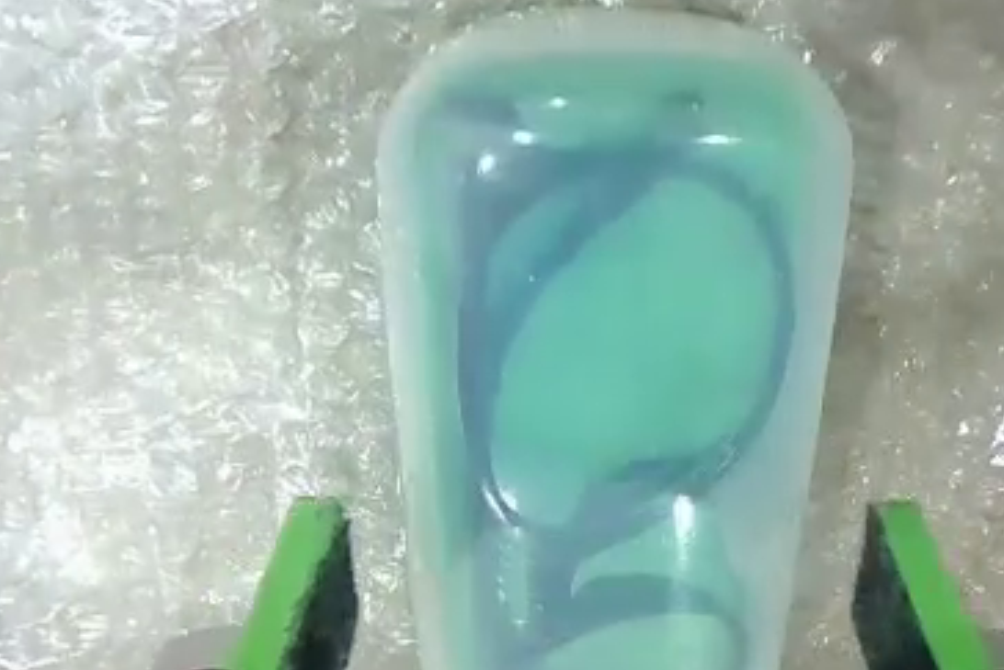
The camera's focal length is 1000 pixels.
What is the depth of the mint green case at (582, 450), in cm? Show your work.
Actual span ≈ 6.1 cm
Opposite edges: (401, 457), (814, 442)
Span in pixels = √((814 - 401)² + (457 - 442)²) = 413 px
Distance = focal length × actual span / span in pixels = 1000 × 6.1 / 413 = 14.8 cm
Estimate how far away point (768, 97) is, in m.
0.125
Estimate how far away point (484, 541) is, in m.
0.143
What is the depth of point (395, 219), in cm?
12.8
